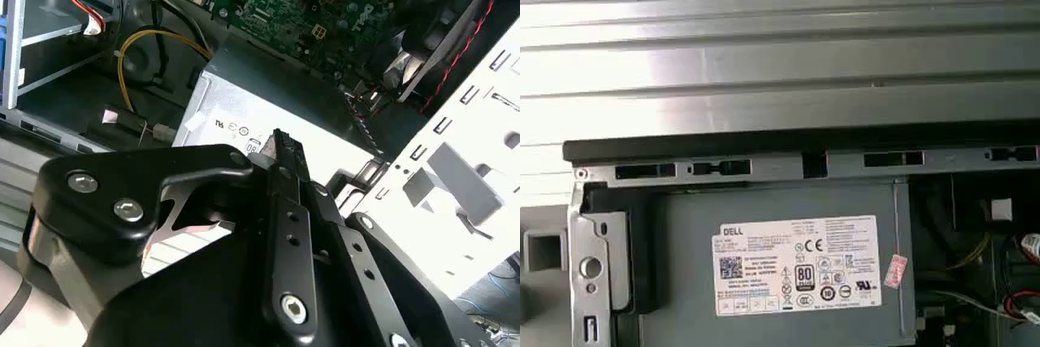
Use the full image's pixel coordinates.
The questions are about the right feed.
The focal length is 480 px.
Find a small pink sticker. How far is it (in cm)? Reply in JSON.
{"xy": [897, 270], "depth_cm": 22.4}
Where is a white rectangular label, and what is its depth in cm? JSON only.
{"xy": [798, 267], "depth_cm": 22.4}
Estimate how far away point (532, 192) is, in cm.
37.9
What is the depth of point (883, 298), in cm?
22.4
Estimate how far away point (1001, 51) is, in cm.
38.7
